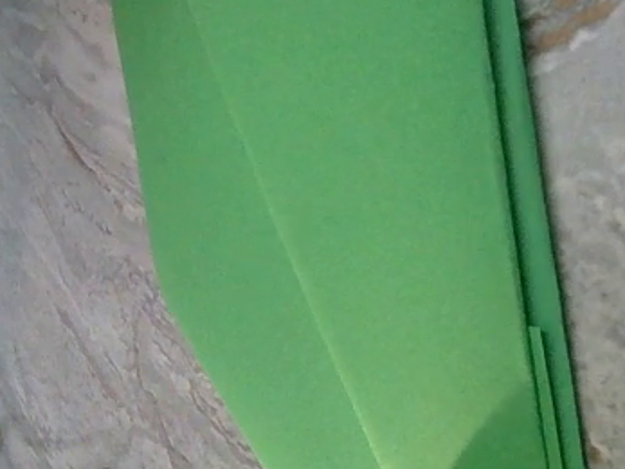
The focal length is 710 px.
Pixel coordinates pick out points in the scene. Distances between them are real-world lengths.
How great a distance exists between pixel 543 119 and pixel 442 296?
0.02m

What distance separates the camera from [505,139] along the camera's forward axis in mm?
68

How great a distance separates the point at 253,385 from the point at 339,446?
0.03m

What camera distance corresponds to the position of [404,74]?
0.251ft

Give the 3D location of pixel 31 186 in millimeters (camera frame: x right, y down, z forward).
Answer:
(-81, -13, 218)

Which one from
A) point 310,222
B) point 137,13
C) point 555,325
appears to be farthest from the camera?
point 137,13

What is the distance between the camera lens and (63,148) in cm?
18.7

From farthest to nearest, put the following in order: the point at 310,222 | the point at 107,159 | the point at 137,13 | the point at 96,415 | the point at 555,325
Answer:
the point at 96,415 > the point at 107,159 > the point at 137,13 > the point at 310,222 > the point at 555,325

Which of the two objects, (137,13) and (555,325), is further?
(137,13)

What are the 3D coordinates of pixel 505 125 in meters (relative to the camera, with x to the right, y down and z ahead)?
(0.019, -0.011, 0.068)

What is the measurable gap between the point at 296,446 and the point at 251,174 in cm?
4.4

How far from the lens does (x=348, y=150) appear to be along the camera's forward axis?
0.284 feet

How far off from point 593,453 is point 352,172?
1.68 inches

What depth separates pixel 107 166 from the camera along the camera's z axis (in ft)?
0.54

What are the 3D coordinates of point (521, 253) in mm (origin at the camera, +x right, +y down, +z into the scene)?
(21, 2, 69)

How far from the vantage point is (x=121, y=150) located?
15.6cm

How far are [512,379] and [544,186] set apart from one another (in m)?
0.02

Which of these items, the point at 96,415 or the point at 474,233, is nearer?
the point at 474,233

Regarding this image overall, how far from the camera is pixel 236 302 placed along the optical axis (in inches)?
4.76

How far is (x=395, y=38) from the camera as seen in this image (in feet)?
0.25

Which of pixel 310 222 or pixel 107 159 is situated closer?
pixel 310 222

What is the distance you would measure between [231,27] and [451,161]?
1.85 inches

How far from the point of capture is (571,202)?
2.59 inches
